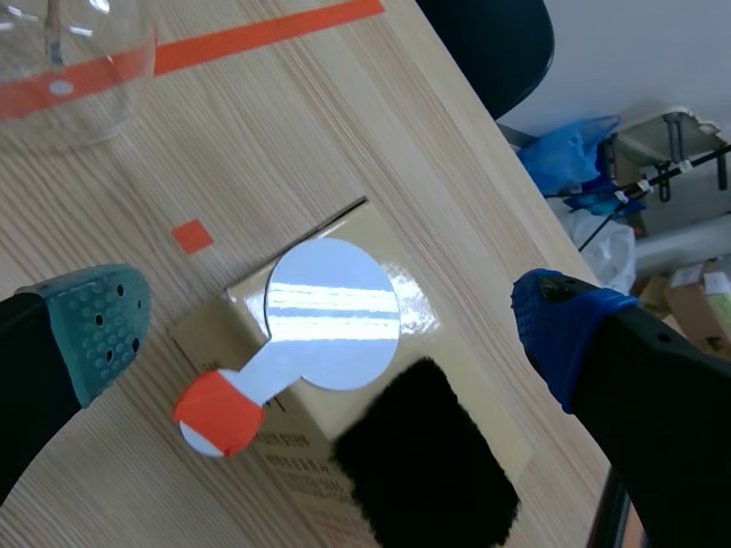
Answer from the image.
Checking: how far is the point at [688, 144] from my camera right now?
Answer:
68.0 in
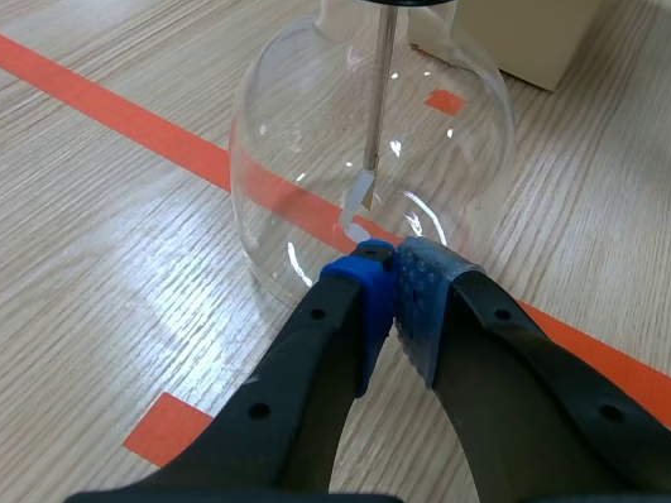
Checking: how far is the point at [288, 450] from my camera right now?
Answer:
2.4 in
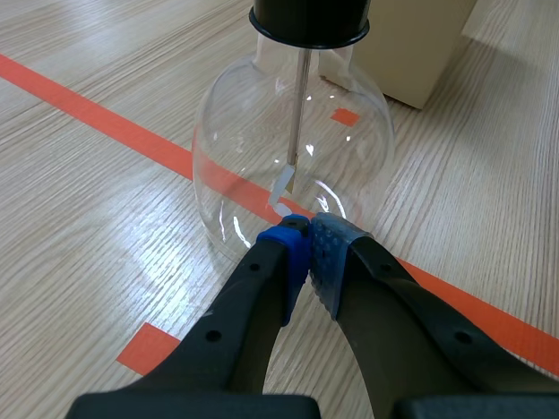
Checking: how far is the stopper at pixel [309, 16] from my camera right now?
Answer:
4.0 in
